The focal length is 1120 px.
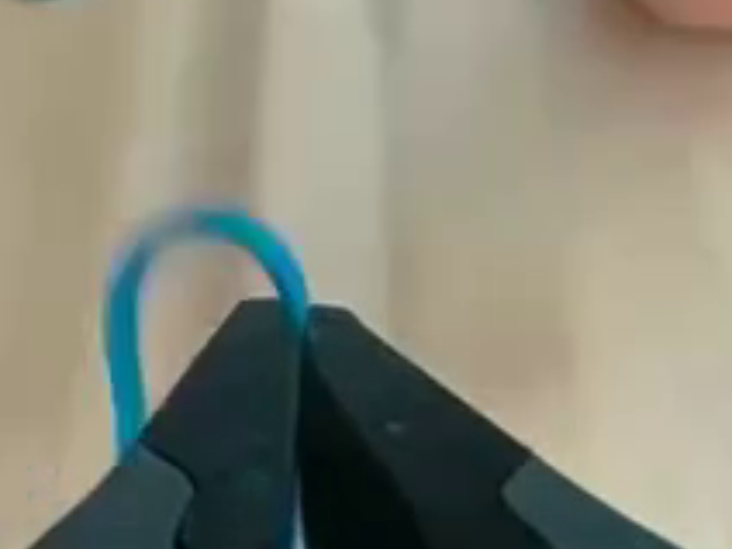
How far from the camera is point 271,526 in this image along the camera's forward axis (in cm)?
6.5

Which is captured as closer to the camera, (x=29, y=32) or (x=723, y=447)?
(x=723, y=447)

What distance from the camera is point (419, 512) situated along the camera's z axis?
0.070 m

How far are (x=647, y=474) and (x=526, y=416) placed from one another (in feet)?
0.110

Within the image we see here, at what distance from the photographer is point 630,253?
35.2 centimetres

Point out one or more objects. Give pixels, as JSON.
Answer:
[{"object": "blue rubber band", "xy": [188, 295]}]

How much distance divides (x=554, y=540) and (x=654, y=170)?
12.46 inches

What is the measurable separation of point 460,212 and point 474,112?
0.134ft

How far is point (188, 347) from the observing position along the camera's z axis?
32.2 centimetres

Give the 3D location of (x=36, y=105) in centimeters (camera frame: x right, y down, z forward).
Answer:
(-11.1, -5.7, 36.3)

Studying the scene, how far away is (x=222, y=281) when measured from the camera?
33.4 cm

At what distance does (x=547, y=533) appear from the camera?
67 millimetres

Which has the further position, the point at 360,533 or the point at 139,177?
the point at 139,177

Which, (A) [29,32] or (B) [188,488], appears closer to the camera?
(B) [188,488]

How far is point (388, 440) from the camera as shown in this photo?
7.9 cm

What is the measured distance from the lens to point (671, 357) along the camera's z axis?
0.335 metres

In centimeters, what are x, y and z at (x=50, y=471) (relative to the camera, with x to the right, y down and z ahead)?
(-8.6, 5.3, 29.9)

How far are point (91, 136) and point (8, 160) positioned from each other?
2.8 centimetres
